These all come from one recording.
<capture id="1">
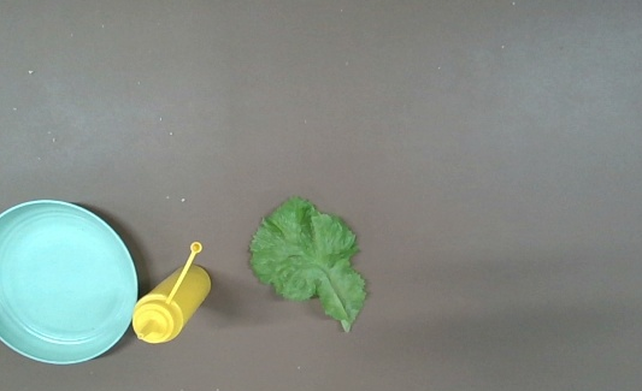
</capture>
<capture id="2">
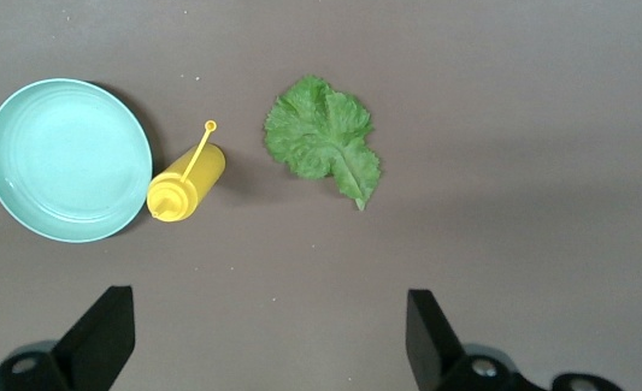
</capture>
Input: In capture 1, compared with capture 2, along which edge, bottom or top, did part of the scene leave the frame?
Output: bottom
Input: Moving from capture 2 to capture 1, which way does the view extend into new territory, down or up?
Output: up
